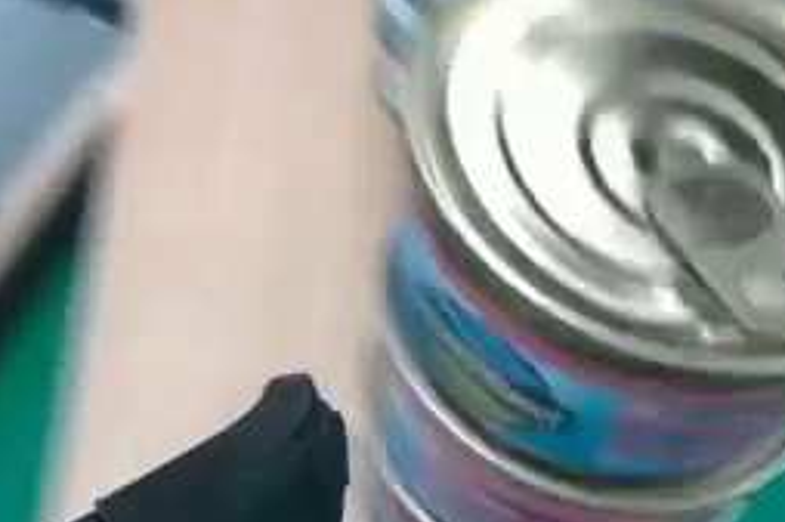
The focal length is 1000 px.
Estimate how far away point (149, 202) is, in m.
0.37
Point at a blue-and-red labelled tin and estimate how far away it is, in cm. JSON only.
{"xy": [641, 430], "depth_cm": 15.8}
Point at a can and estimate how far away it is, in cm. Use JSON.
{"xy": [669, 245], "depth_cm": 15.0}
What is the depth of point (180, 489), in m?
0.08
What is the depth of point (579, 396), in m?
0.15
